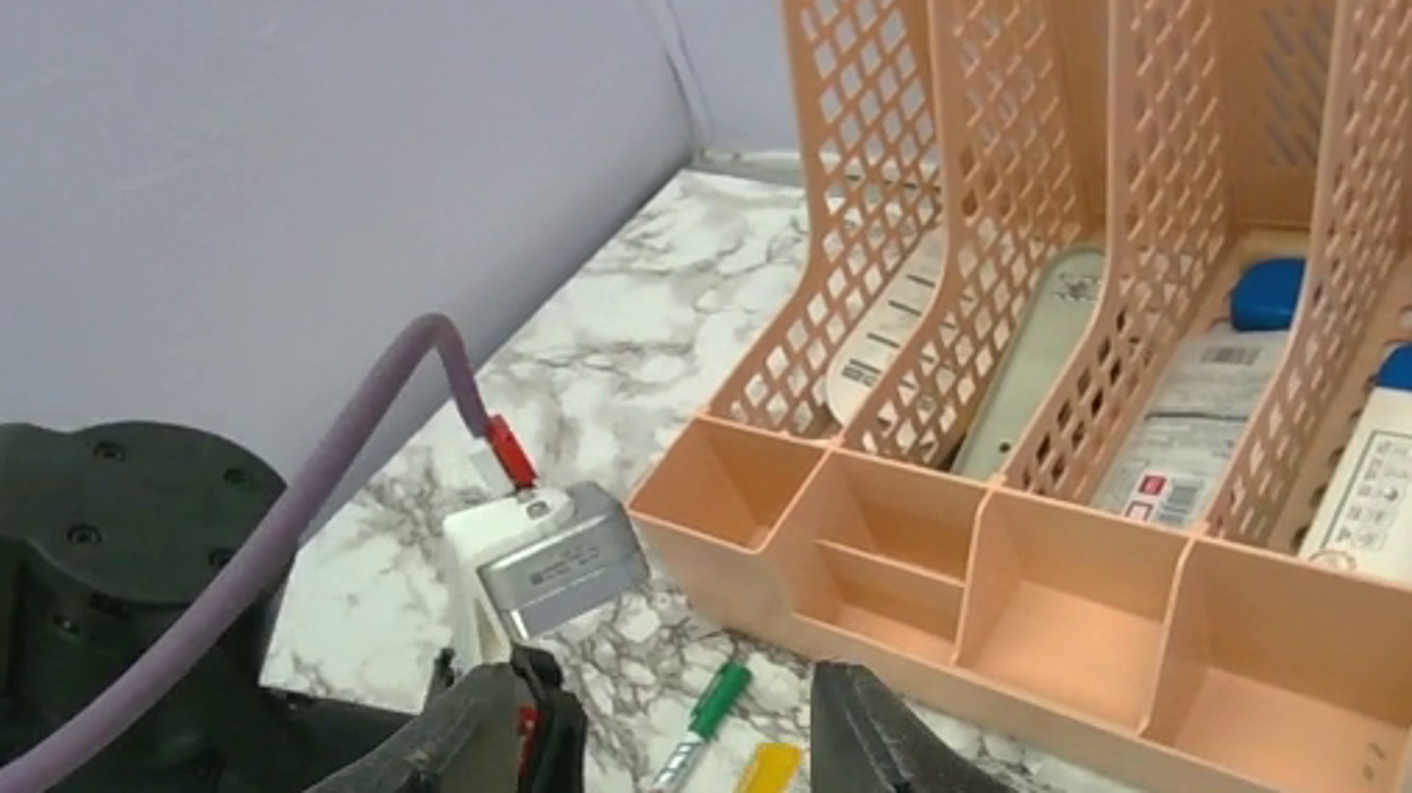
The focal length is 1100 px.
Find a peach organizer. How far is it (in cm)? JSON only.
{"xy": [1196, 76], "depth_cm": 48.2}
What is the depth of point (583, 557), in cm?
28.3
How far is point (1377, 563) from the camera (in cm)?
40.6
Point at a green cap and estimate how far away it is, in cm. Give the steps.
Location: (731, 680)
Edge pixels: (694, 733), (742, 664)
Span in the image = sqrt((742 - 694)**2 + (733 - 664)**2) = 84 px
Real span ~ 4.0 cm
Depth = focal length * real span / span in the image = 1100 * 4.0 / 84 = 52.4 cm
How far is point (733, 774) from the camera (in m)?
0.508
